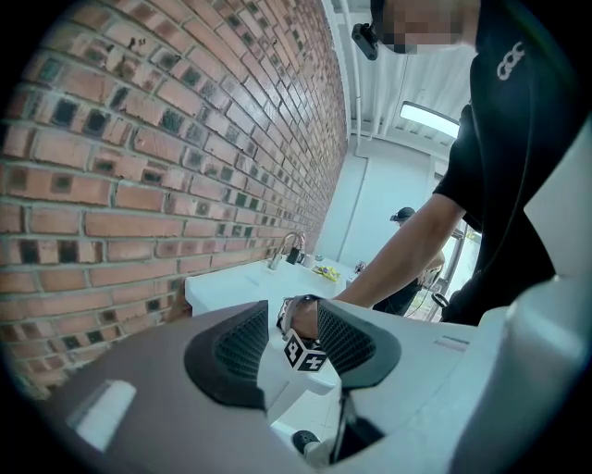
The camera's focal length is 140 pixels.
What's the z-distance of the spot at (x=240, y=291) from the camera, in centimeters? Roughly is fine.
50 centimeters

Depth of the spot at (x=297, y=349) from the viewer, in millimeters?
231 millimeters

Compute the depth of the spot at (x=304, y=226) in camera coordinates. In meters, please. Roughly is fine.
1.30 meters

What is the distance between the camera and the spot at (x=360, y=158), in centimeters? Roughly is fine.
189 centimeters

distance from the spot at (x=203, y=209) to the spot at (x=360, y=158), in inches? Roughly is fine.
89 inches

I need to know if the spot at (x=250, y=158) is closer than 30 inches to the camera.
Yes

